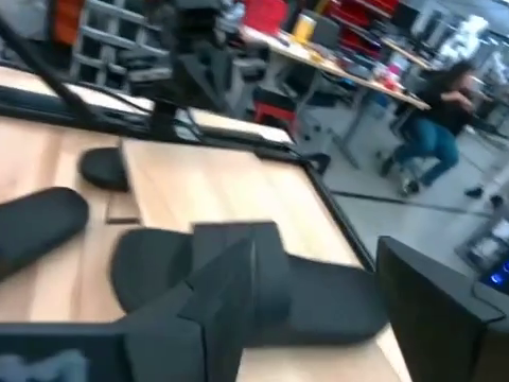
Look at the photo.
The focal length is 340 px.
<question>What is the separation between the fingertips and the black slide @ (0, 247)? Answer in cm.</question>
<answer>About 39 cm.</answer>
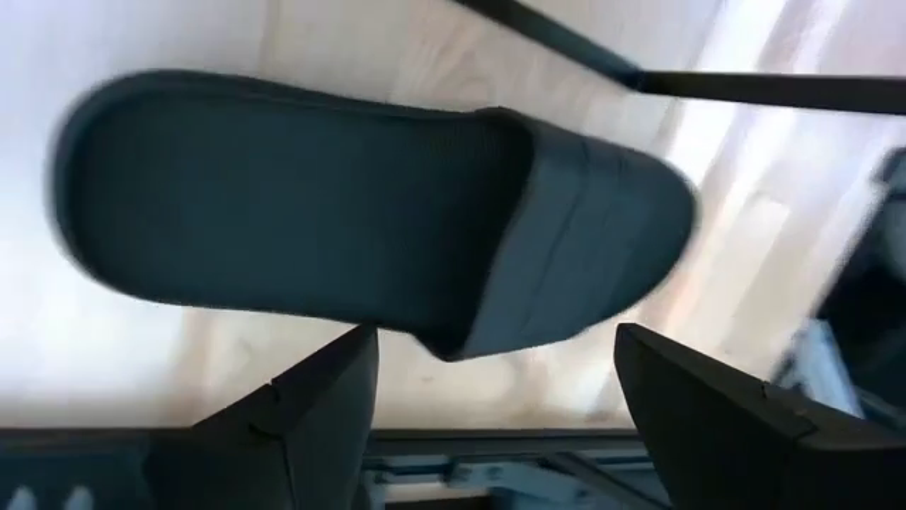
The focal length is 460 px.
<question>What is the separation between the fingertips and the black slide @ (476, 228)? Answer in cm.</question>
<answer>About 10 cm.</answer>
